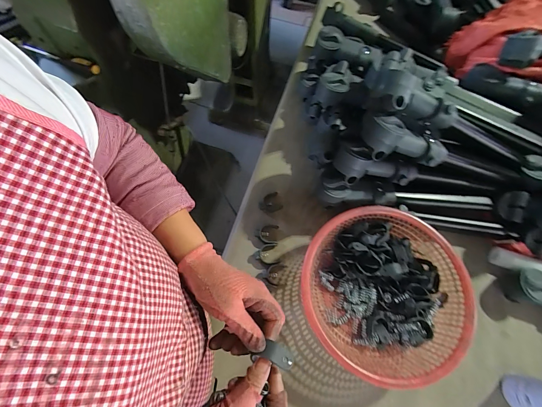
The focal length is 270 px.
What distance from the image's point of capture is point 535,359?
0.53 metres

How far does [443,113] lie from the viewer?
18.20 inches

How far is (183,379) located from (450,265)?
0.51 m

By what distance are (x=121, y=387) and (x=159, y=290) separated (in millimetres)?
70

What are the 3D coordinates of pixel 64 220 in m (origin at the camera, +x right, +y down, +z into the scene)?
(-0.128, 0.010, 0.165)

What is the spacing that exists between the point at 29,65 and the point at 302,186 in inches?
20.00

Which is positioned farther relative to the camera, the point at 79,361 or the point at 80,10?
the point at 80,10

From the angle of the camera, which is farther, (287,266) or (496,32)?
(496,32)

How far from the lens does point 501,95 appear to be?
1.978 ft

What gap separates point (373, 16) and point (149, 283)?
1.07m

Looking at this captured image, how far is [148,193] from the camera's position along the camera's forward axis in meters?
0.32

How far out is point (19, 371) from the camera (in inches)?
5.39

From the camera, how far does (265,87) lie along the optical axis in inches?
53.52

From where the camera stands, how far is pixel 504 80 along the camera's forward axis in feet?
1.98

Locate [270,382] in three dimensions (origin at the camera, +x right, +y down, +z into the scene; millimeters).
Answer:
(0, 190, 283)

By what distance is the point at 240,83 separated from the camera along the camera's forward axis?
4.568 feet

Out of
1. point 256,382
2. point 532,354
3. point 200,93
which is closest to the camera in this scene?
point 256,382

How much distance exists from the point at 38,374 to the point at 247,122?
5.012 ft

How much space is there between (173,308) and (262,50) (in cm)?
129.8

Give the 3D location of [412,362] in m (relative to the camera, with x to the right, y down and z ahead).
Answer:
(0.251, 0.282, 0.472)

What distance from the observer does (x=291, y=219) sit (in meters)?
0.61

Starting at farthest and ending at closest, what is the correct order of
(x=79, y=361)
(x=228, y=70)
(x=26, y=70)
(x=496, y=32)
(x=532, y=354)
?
(x=228, y=70)
(x=496, y=32)
(x=532, y=354)
(x=26, y=70)
(x=79, y=361)

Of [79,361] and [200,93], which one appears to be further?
[200,93]
